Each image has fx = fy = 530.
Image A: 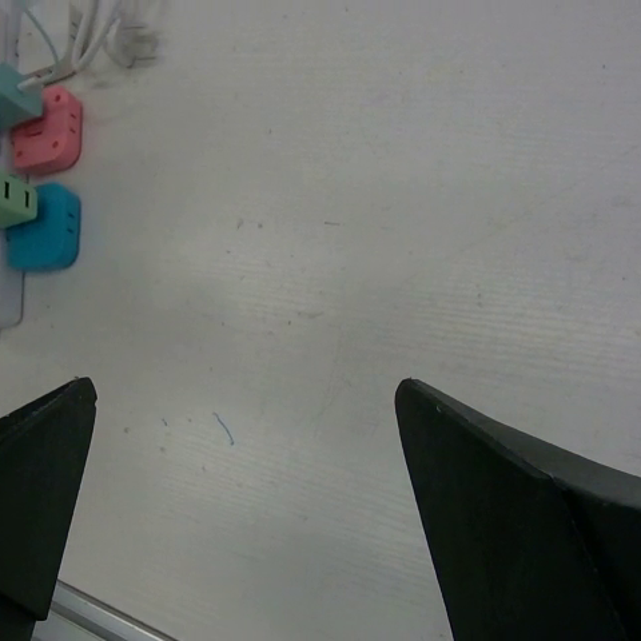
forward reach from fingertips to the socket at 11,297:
199 millimeters
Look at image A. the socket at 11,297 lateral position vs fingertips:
185 millimeters to the left
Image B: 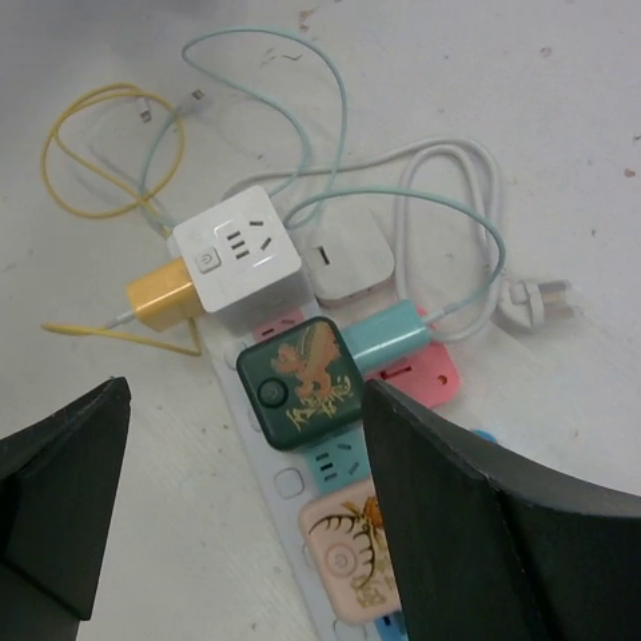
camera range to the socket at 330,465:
308 millimeters
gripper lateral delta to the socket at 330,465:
49 millimeters to the right
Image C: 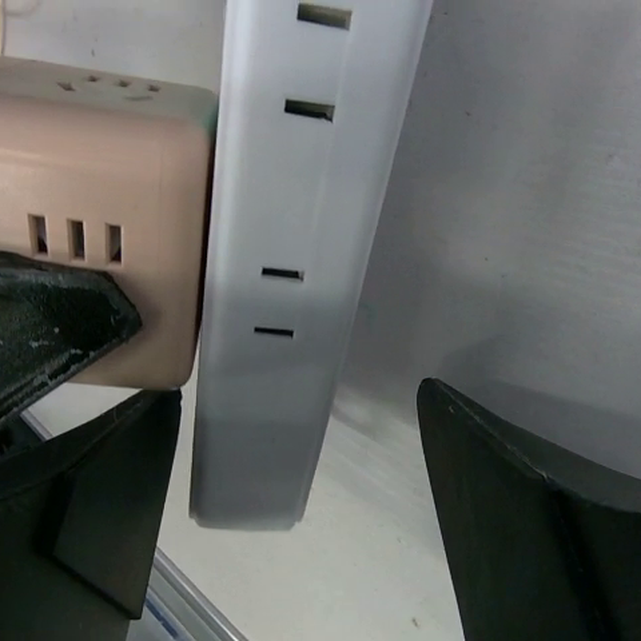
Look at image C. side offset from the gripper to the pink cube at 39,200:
43 millimeters to the left
